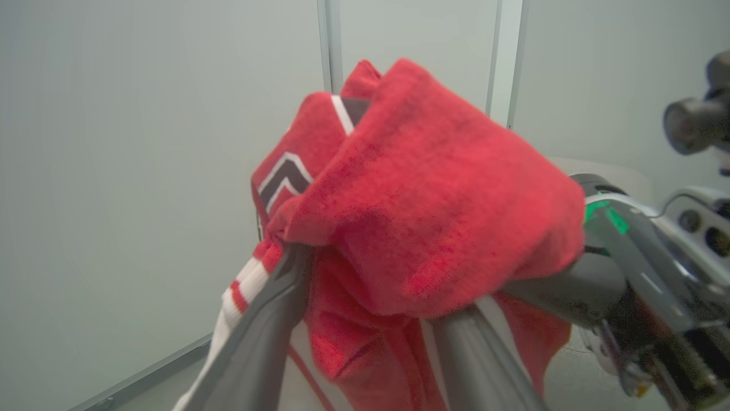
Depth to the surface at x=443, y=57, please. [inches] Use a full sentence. From the viewpoint of this photo, the surface at x=443, y=57 is 45.6 in away.
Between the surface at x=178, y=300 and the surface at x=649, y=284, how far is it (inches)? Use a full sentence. The distance of the surface at x=649, y=284 from the surface at x=178, y=300 is about 31.4 in.
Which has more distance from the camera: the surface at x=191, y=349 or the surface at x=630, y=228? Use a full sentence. For the surface at x=630, y=228 versus the surface at x=191, y=349, the deeper object is the surface at x=191, y=349.
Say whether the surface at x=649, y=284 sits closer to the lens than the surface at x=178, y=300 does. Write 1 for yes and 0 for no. 1
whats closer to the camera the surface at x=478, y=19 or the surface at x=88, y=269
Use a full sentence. In the comparison between the surface at x=478, y=19 and the surface at x=88, y=269, the closer to the camera is the surface at x=88, y=269.
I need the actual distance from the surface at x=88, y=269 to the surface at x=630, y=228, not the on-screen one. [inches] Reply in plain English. Straight-line distance, the surface at x=88, y=269 to the surface at x=630, y=228: 29.9 in.
